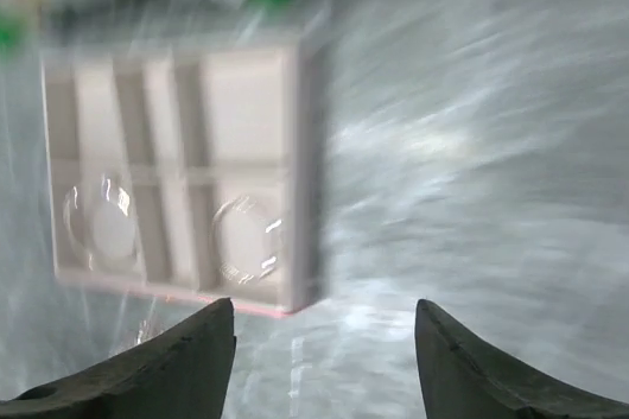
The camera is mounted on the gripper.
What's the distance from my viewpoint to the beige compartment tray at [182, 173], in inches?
Roughly 13.6 in from the viewpoint.
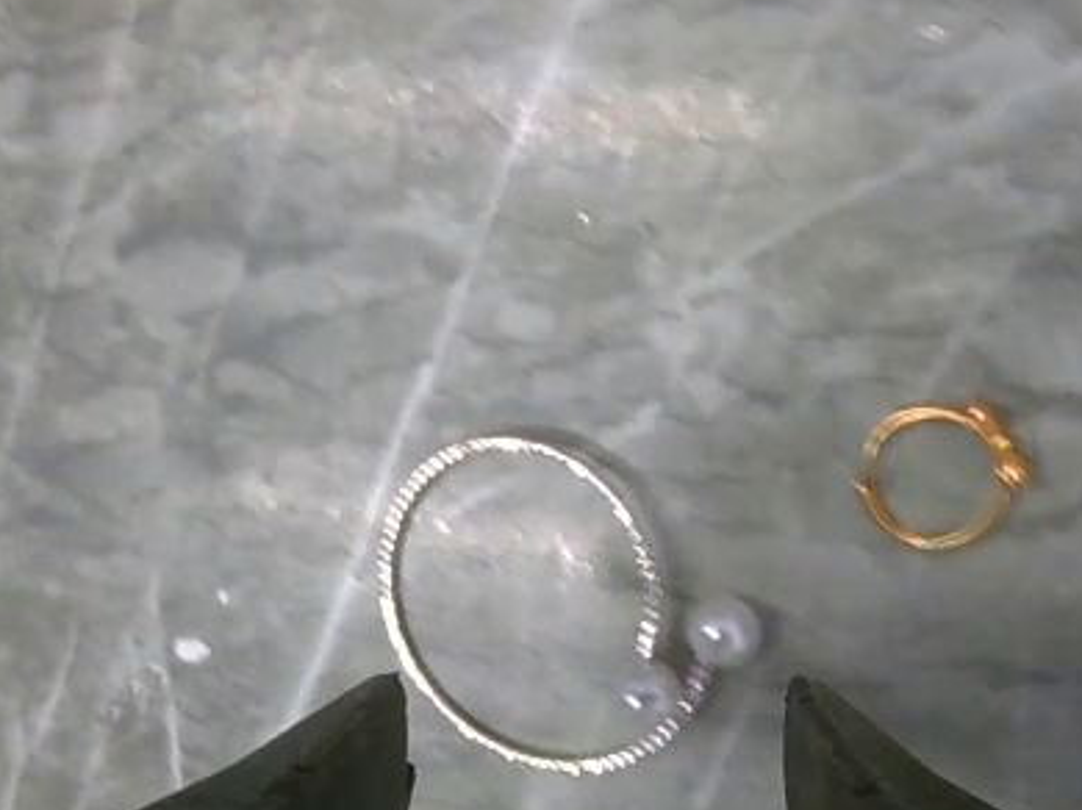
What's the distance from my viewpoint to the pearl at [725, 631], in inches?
Roughly 7.1 in from the viewpoint.
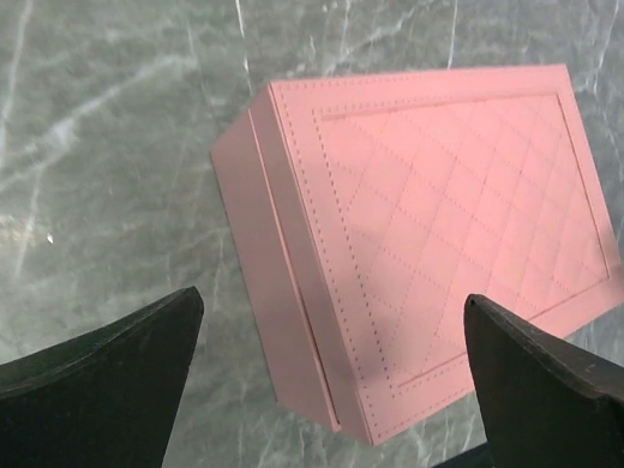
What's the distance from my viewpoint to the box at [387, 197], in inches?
Roughly 9.2 in from the viewpoint.
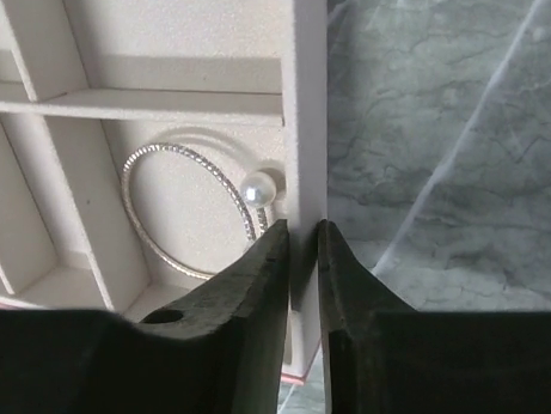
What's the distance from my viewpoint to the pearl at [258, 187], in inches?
Roughly 5.9 in from the viewpoint.
